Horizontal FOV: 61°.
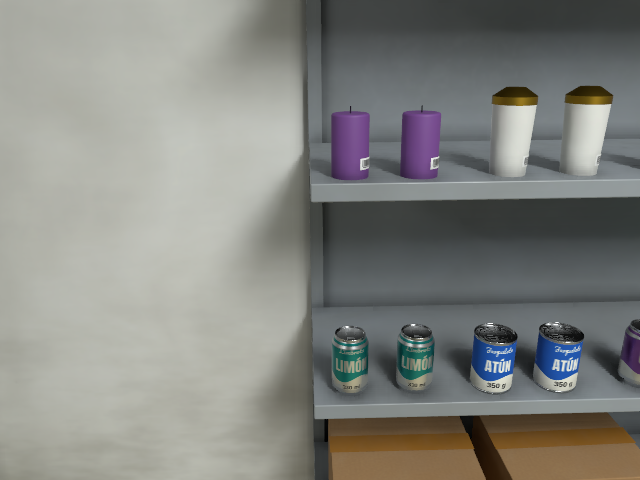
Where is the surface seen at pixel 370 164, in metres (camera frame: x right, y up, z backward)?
(0.089, 0.134, -0.958)

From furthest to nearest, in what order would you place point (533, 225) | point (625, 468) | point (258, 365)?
1. point (258, 365)
2. point (533, 225)
3. point (625, 468)

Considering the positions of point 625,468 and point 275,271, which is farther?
point 275,271

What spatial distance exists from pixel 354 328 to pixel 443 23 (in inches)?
26.01

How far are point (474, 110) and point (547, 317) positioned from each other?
1.664 ft

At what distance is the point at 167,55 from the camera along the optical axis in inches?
45.40

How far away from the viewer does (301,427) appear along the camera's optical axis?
4.841ft

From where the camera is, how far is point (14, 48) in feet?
3.744

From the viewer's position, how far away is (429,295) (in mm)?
1337

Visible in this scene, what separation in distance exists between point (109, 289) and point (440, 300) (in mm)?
817

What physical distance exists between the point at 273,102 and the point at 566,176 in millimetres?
630

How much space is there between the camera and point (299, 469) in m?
1.522

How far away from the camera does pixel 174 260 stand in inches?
51.44

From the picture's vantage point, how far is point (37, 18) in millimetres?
1123

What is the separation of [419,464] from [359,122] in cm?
70.3

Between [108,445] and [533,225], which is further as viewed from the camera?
[108,445]

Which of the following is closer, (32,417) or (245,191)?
(245,191)

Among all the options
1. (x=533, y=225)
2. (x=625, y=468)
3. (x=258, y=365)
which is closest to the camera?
(x=625, y=468)

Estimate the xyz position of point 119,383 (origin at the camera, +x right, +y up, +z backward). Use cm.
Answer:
(-52.5, -37.6, -141.6)

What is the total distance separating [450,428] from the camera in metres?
1.195

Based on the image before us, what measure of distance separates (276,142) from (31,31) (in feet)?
1.827

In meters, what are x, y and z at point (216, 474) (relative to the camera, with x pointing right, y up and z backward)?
(-0.291, -0.660, -1.521)

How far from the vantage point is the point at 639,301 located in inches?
52.49
